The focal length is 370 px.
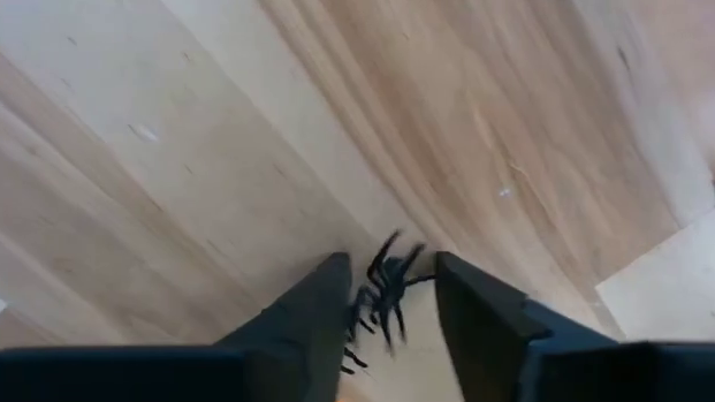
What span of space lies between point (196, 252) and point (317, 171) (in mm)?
38

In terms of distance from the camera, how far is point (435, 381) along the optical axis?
0.405 feet

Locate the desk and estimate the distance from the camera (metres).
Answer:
[158,168], 0.088 metres

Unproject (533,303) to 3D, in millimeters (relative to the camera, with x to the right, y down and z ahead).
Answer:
(35, 20, 73)

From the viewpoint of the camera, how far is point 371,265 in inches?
4.11

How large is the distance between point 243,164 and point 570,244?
0.316ft

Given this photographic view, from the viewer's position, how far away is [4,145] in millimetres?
82

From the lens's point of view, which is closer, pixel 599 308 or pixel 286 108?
pixel 286 108

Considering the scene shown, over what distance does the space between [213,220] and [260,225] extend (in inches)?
0.46

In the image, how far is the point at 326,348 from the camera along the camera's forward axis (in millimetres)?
71

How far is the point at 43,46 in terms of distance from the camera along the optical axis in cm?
7.6

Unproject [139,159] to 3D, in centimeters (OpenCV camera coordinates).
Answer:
(-5.1, -1.0, 8.6)

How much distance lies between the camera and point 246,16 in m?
0.079

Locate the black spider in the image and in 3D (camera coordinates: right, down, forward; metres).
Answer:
[382, 297], at (0.007, 0.028, 0.109)

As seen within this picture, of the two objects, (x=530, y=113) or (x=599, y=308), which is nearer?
(x=530, y=113)

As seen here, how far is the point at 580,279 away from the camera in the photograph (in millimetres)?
116

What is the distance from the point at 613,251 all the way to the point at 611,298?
0.061ft

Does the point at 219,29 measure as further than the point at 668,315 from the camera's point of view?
No

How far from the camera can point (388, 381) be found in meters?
0.121
